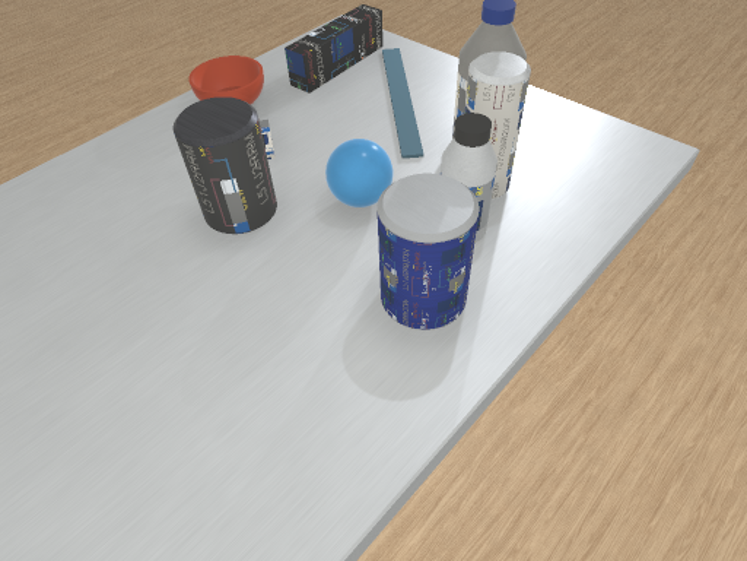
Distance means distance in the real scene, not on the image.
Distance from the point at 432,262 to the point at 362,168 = 6.3 inches
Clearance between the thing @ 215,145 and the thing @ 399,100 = 5.8 inches
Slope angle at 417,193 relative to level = 0°
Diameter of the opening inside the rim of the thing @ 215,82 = 3.2 inches
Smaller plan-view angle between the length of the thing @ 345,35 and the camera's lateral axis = 51°
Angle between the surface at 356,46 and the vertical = 0°
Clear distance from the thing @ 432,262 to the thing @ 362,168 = 2.9 inches
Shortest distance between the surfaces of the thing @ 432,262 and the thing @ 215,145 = 5.5 inches
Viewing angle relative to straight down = 41°
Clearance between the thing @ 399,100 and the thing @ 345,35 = 0.4 inches
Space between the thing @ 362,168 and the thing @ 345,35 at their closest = 7.4 inches
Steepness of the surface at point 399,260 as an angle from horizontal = 90°
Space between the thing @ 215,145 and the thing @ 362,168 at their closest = 2.1 inches
